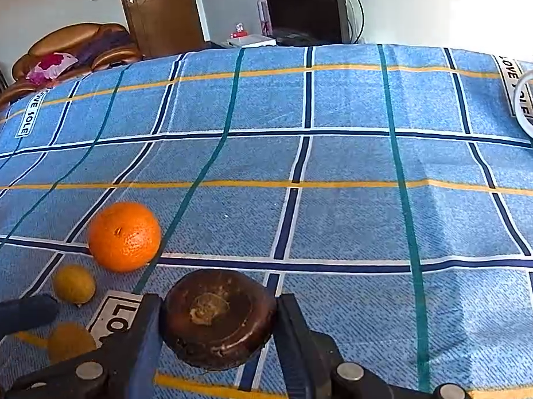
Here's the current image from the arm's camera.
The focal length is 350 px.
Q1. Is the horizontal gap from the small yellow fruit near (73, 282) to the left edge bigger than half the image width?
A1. no

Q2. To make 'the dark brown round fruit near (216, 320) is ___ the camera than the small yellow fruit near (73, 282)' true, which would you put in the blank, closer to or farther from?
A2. closer to

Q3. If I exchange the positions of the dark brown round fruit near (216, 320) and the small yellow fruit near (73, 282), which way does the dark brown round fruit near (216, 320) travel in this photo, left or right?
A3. left

